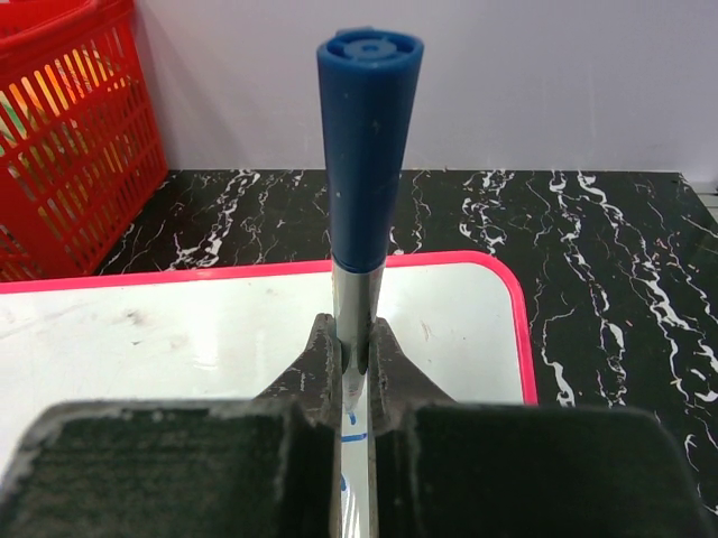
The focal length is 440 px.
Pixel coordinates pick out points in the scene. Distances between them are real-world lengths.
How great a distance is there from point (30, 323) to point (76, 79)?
351 millimetres

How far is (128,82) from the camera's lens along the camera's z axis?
53.3cm

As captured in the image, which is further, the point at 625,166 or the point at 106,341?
the point at 625,166

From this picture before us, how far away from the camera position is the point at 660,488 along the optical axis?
3.0cm

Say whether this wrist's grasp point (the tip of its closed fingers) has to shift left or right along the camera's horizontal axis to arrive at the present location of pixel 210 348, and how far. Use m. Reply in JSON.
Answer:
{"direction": "left", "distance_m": 0.073}

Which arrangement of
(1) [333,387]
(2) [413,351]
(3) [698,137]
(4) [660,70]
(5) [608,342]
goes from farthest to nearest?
1. (3) [698,137]
2. (4) [660,70]
3. (5) [608,342]
4. (2) [413,351]
5. (1) [333,387]

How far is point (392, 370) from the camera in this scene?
9.9 cm

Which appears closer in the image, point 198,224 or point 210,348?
point 210,348

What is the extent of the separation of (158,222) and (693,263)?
0.624 meters

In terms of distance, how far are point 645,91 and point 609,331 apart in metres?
0.311

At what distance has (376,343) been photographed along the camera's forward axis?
0.389ft

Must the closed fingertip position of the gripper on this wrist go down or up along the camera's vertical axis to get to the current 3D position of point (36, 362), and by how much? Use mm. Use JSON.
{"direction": "down", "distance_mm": 24}

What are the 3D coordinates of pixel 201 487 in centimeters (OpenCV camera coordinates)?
(-1.1, 1.5, 3.0)

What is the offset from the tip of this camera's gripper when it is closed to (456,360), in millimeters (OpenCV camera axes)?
(43, 20, 49)

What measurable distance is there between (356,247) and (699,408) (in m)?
0.379

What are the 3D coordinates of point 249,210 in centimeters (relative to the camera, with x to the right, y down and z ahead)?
(-15.0, -8.4, 57.9)

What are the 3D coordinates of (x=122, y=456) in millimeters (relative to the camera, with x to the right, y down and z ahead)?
(-17, 13, 31)

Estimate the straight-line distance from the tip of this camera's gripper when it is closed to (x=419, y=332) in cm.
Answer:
6.1

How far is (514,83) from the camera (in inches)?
20.63

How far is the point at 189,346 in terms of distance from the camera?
214 mm

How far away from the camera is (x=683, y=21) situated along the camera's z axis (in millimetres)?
458

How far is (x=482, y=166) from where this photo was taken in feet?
1.986

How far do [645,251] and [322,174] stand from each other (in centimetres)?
41.3

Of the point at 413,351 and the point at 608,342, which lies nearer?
the point at 413,351

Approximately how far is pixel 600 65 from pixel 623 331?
31.1 centimetres

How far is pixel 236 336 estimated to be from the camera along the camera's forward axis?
0.695ft

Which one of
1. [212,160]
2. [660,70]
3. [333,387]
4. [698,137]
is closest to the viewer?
[333,387]
